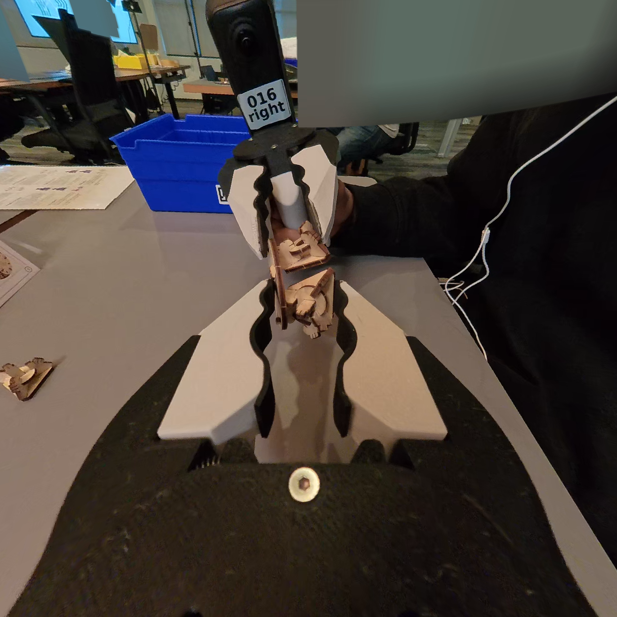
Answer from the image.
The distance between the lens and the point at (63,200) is 427 mm.
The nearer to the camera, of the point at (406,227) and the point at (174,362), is the point at (174,362).
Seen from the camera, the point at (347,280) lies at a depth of 312 mm.
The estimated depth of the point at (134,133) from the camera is 386 mm.
